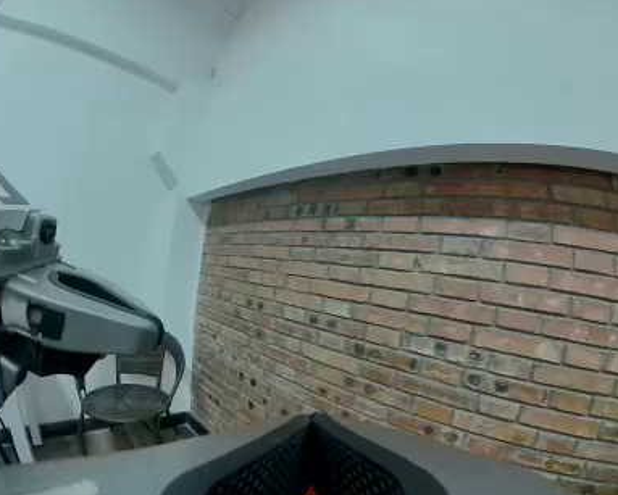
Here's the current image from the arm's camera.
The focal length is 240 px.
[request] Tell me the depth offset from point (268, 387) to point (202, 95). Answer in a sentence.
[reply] It's 54.4 centimetres farther away.
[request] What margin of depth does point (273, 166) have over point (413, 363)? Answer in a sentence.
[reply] Depth difference is 31.2 centimetres.
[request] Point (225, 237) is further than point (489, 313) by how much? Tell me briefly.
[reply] 76.4 centimetres farther.
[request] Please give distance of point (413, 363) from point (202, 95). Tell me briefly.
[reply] Roughly 186.5 centimetres.
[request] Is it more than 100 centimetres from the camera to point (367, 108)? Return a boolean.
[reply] False
